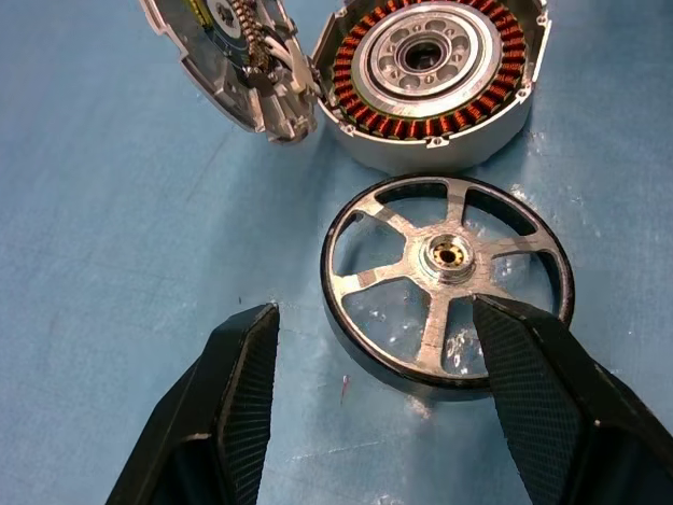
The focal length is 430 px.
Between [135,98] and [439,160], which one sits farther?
[135,98]

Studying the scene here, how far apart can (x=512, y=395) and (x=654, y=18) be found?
19.0cm

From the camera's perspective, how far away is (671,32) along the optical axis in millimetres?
176

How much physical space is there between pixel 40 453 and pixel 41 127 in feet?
0.613

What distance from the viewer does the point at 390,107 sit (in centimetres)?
16.4

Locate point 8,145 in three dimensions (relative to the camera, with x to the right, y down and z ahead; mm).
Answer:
(-202, -66, 255)

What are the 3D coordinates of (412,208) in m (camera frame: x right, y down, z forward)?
(0.032, -0.018, 0.175)

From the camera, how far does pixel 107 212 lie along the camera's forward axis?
218 millimetres

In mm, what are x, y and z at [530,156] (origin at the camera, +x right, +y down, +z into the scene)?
(80, -39, 173)

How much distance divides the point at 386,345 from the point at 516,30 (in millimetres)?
131

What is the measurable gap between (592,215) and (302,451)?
5.56 inches

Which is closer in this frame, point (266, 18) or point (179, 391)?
point (179, 391)

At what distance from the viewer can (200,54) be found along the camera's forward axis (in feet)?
0.379

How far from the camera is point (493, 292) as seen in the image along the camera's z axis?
14.2 cm

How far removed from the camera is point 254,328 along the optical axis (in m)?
0.086

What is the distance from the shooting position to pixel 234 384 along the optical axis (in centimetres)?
7.0

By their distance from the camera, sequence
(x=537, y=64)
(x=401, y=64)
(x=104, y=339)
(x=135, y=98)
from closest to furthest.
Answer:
(x=537, y=64), (x=401, y=64), (x=104, y=339), (x=135, y=98)

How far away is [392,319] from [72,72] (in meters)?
0.254

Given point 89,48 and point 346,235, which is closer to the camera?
point 346,235

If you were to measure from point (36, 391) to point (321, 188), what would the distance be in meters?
0.162

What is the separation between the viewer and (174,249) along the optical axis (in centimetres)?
20.0

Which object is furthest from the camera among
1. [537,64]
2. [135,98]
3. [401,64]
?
[135,98]

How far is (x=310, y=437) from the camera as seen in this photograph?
6.15 inches
